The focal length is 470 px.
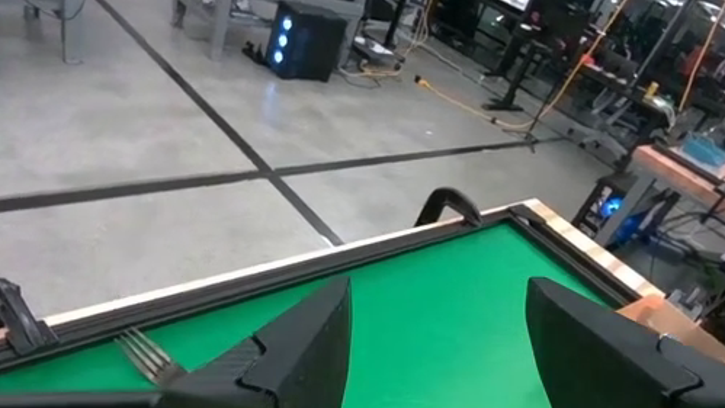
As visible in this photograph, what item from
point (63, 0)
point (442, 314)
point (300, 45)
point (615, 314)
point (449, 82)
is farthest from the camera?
point (449, 82)

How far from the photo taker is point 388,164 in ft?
9.28

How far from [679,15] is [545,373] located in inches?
184.91

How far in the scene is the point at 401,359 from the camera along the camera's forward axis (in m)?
0.50

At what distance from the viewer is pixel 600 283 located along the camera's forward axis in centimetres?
75.9

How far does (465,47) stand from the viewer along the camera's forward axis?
561.5cm

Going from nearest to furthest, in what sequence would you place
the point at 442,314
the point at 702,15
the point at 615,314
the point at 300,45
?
1. the point at 615,314
2. the point at 442,314
3. the point at 300,45
4. the point at 702,15

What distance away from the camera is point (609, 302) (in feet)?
2.41

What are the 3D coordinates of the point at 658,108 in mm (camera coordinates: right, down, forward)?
(2407, -781, 3656)

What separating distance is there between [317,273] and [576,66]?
3.95m

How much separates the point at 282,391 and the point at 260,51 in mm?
3723

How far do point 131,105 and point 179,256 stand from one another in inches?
44.58

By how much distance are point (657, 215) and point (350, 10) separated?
100.31 inches

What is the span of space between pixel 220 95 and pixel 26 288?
1714mm

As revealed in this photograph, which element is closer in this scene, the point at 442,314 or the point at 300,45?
the point at 442,314

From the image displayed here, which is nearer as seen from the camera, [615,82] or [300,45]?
[300,45]

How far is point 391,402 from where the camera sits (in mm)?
446

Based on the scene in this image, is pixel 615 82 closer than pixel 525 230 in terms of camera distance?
No

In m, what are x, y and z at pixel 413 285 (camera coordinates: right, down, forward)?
(0.067, 0.106, 0.608)

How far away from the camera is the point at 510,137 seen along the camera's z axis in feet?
13.30

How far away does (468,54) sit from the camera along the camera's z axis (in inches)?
220.90

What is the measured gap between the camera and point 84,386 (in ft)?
1.22

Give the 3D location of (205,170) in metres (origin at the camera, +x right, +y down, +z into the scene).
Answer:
(-0.702, -0.149, 2.183)
